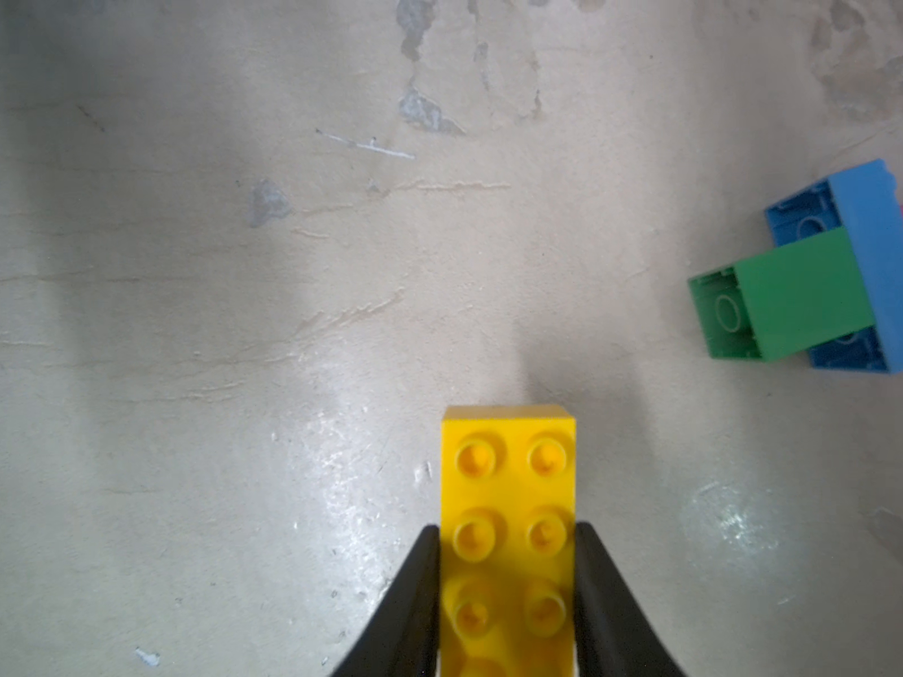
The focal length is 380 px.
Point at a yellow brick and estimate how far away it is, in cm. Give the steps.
Location: (505, 447)
Endpoints: (441, 540), (571, 541)
Span in pixels = sqrt((571 - 441)**2 + (541 - 540)**2) = 130 px
Actual span ~ 3.0 cm
Distance = focal length * actual span / span in pixels = 380 * 3.0 / 130 = 8.8 cm
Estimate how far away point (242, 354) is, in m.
0.149
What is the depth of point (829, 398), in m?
0.154
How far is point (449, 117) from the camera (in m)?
0.154
